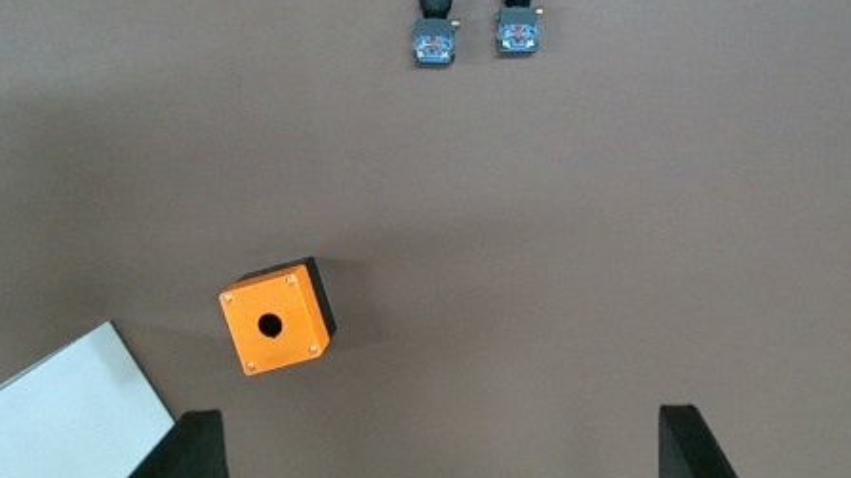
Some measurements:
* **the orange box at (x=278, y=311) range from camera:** 25.2 inches.
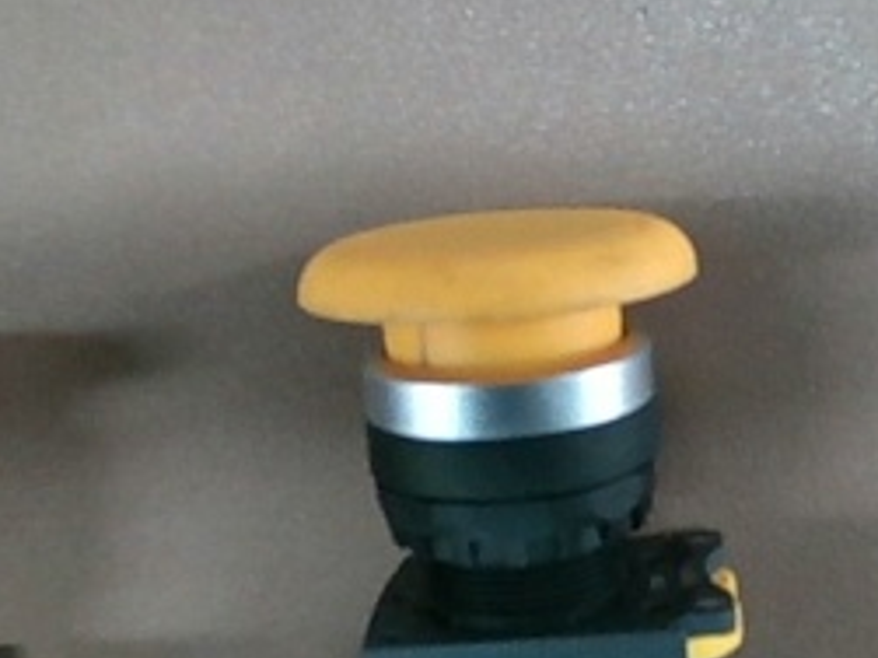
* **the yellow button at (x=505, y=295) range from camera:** 5.3 inches.
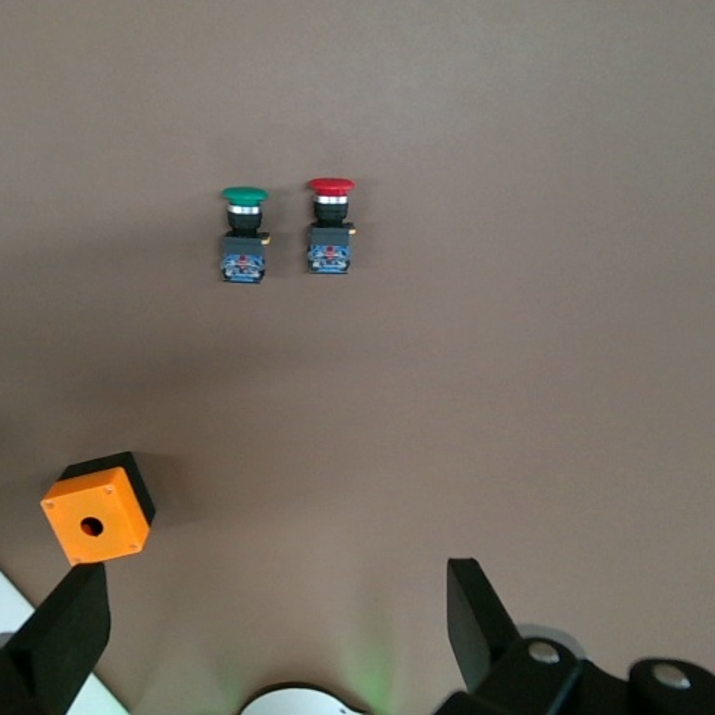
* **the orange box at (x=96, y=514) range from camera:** 21.0 inches.
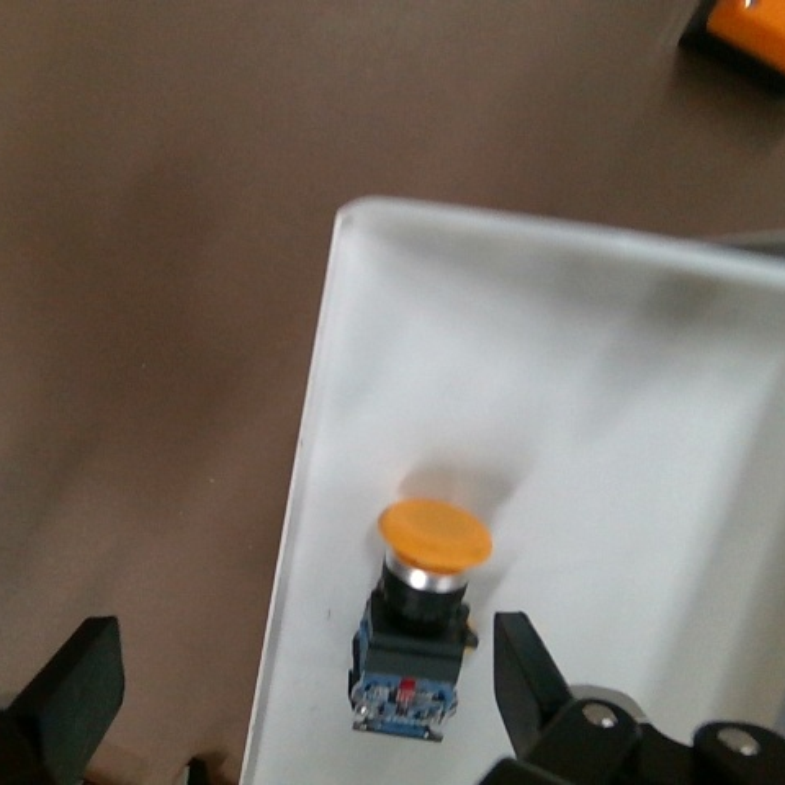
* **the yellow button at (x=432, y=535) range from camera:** 8.5 inches.
